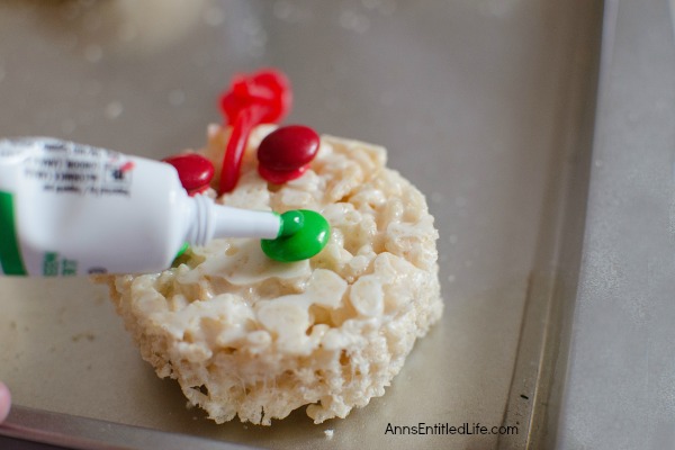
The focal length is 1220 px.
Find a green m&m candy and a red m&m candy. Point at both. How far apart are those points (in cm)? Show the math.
Green m&m candy: pixel (298, 236), depth ≈ 22.6 cm
Red m&m candy: pixel (287, 153), depth ≈ 24.8 cm
Gap in the image plane ≈ 1.7 cm
Depth gap = 24.8 - 22.6 = 2.2 cm
Straight-line distance = √(gap in the image plane² + depth gap²) = √(1.7² + 2.2²) = 2.8 cm
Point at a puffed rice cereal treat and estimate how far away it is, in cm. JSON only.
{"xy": [300, 303], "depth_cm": 22.3}
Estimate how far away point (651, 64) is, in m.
0.29
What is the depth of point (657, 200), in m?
0.26
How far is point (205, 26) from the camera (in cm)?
35.1
